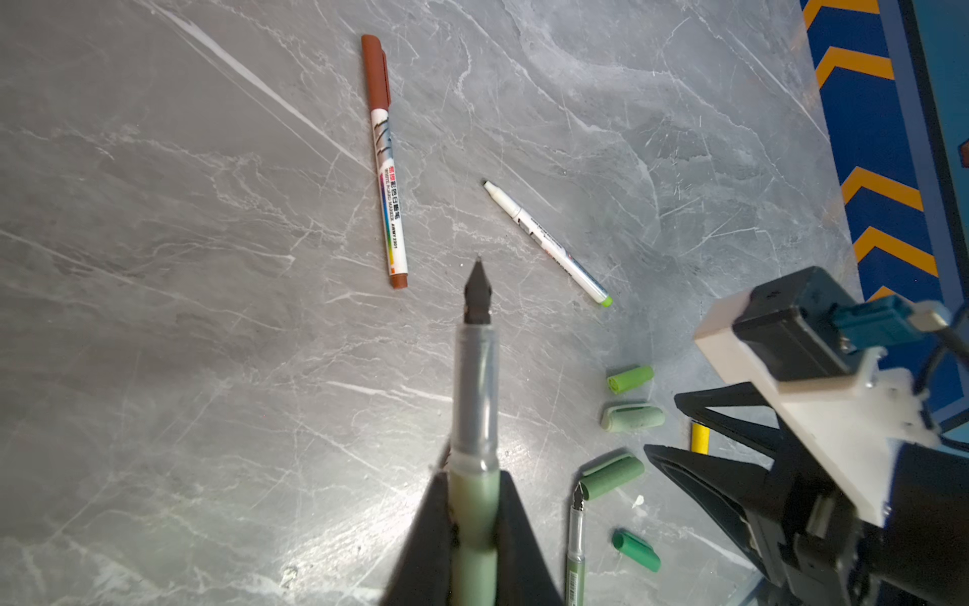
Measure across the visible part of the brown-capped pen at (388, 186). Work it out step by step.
Physical size ≈ 14.1 cm
Endpoints: (371, 35), (400, 288)
Apparent size = sqrt((400 - 371)^2 + (288 - 35)^2) = 255 px
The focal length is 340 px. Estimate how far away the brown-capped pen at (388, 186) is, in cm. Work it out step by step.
Distance from the camera = focal length * physical size / apparent size = 340 * 14.1 / 255 = 18.8 cm
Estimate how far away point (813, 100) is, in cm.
44.7
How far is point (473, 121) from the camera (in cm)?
23.7
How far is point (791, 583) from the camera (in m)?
0.160
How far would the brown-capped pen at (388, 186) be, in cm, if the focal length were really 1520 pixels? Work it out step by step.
Distance from the camera = focal length * physical size / apparent size = 1520 * 14.1 / 255 = 84.0 cm
